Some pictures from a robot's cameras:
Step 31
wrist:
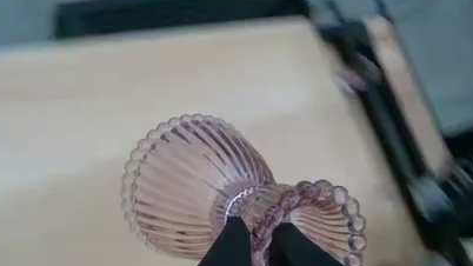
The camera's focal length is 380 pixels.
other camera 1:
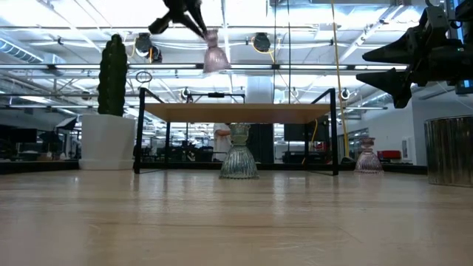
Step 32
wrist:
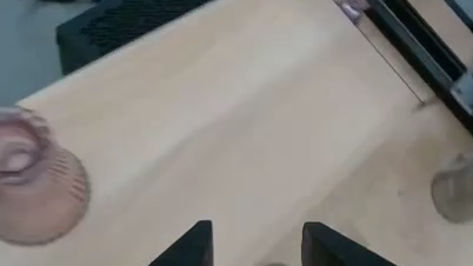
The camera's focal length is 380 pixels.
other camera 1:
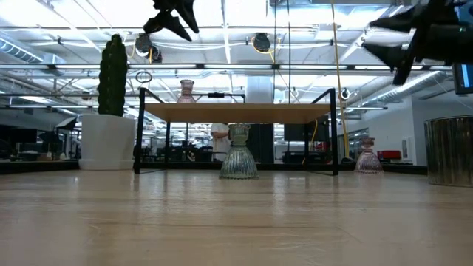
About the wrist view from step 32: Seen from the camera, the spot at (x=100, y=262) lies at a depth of twenty-four centimetres.
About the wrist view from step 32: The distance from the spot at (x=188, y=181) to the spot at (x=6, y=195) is twelve centimetres.
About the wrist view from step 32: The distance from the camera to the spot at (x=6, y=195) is nineteen centimetres.
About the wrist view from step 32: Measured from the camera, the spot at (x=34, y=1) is one hundred thirty-four centimetres away.
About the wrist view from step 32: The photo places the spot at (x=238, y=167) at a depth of thirty centimetres.
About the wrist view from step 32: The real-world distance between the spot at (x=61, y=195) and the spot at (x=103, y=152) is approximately five centimetres.
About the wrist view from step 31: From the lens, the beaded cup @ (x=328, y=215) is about thirteen centimetres away.
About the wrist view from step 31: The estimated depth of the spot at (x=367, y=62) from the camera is sixty-six centimetres.
